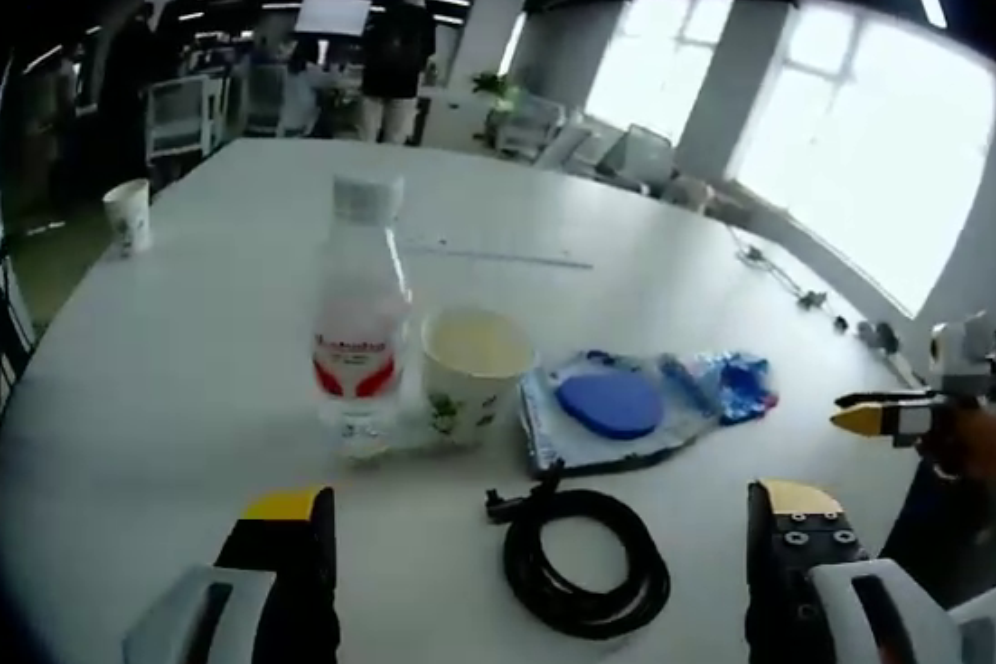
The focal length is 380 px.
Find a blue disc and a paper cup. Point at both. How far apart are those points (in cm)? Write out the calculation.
Blue disc: at (615, 406), depth ≈ 32.8 cm
Paper cup: at (479, 351), depth ≈ 26.7 cm
Offset across the image ≈ 12.2 cm
Depth offset = 32.8 - 26.7 = 6.1 cm
Total distance = sqrt(offset across the image^2 + depth offset^2) = sqrt(12.2^2 + 6.1^2) = 13.6 cm
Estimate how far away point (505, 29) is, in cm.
439.9
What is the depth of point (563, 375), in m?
0.344
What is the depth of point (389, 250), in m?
0.164
